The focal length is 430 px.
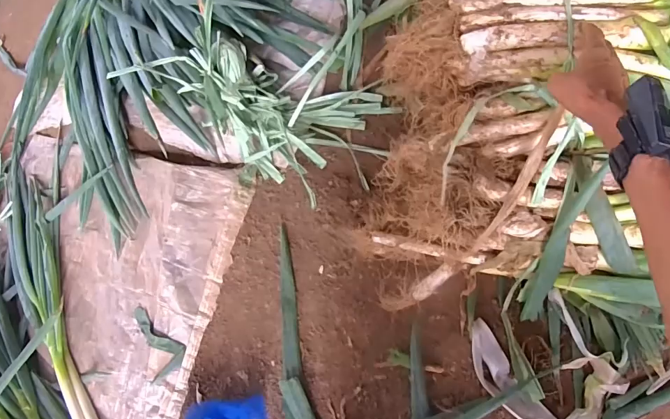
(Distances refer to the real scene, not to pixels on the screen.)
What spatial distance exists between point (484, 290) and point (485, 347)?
3.55 inches

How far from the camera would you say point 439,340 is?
24.64 inches

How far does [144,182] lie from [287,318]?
0.411 meters

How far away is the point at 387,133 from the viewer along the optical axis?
2.410ft

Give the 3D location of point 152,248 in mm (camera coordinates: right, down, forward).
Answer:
(-357, 65, 782)

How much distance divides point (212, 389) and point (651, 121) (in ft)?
2.430

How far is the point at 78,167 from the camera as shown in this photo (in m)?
0.906

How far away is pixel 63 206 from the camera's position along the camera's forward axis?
822 mm

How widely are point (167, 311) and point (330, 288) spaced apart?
12.28 inches

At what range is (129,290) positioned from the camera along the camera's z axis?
0.778 metres

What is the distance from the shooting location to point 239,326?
71.1 centimetres

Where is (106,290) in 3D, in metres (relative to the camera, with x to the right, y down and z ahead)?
(-0.473, 0.147, 0.780)

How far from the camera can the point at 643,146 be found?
0.847 feet

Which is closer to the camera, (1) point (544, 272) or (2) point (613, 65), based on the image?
(2) point (613, 65)

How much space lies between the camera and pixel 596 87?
333 millimetres

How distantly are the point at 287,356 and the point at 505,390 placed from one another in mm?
351

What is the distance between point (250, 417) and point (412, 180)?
428 mm

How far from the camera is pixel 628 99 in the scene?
27.9 centimetres

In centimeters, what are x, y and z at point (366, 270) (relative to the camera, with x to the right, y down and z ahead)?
(4.9, 9.7, 67.7)
